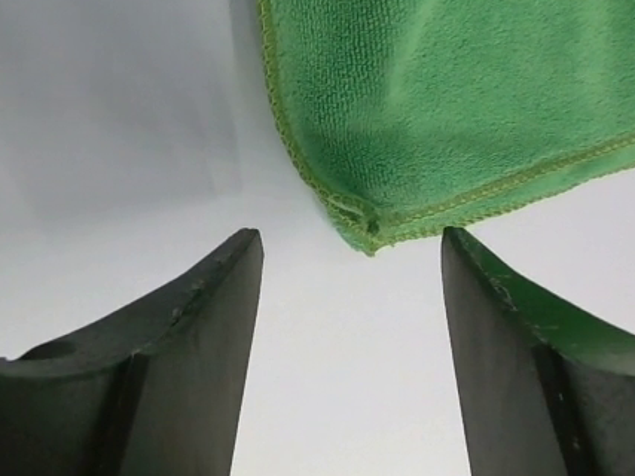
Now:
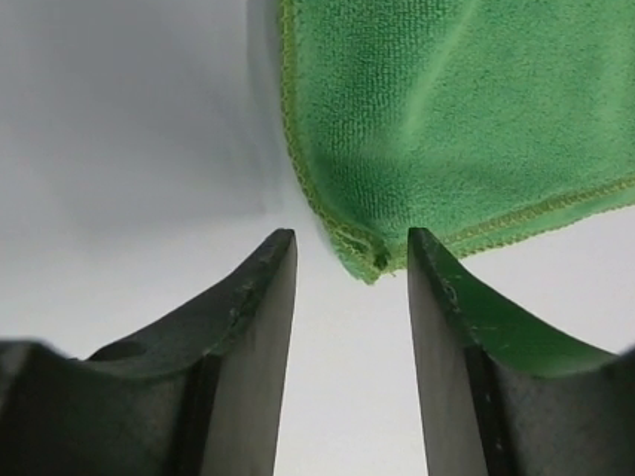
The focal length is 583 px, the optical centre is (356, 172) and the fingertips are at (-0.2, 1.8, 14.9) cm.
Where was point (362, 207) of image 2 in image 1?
[353, 178]
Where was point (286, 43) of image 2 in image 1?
[264, 24]
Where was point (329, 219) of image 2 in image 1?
[321, 189]
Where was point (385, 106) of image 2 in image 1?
[365, 78]
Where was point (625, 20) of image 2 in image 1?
out of view
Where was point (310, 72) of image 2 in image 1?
[290, 50]
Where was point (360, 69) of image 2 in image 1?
[339, 44]
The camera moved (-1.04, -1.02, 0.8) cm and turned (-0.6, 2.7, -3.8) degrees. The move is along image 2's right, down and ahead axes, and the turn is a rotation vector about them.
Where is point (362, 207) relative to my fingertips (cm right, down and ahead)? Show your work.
In image 1: (353, 178)
Lens distortion: small
Corrected for the turn = (353, 178) rotated by (0.6, -2.7, 3.8) degrees = (325, 171)
Disparity in x = 325 - 362 = -37 px
Pixels from centre = 325 - 356 = -31 px
Depth = (focal length · move right - pixels from centre · move ahead) / disparity = (583 · (-1.04) - (-31) · 0.8) / (-37) = (-606.32 - (-24.8)) / (-37) = -581.52 / (-37) = 15.7 cm
Right of the camera = (x - centre x) · depth / focal length = (362 - 356) · 15.7 / 583 = 0.2 cm
Down from the camera = (y - centre y) · depth / focal length = (207 - 172) · 15.7 / 583 = 0.9 cm
From the fingertips = (right, down, depth) - fingertips = (0.2, 0.9, 15.7) - (-0.2, 1.8, 14.9) = (0.4, -0.9, 0.8) cm
Between the fingers? maybe
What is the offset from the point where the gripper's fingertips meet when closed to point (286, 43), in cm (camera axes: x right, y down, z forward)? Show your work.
In image 1: (264, 24)
Lens distortion: small
Corrected for the turn = (264, 24) rotated by (0.6, -2.7, 3.8) degrees = (246, 9)
Disparity in x = 246 - 286 = -40 px
Pixels from centre = 246 - 356 = -110 px
Depth = (focal length · move right - pixels from centre · move ahead) / disparity = (583 · (-1.04) - (-110) · 0.8) / (-40) = (-606.32 - (-88)) / (-40) = -518.32 / (-40) = 13.0 cm
Right of the camera = (x - centre x) · depth / focal length = (286 - 356) · 13.0 / 583 = -1.6 cm
Down from the camera = (y - centre y) · depth / focal length = (43 - 172) · 13.0 / 583 = -2.9 cm
From the fingertips = (right, down, depth) - fingertips = (-1.6, -2.9, 13.0) - (-0.2, 1.8, 14.9) = (-1.4, -4.7, -1.9) cm
Between the fingers? no
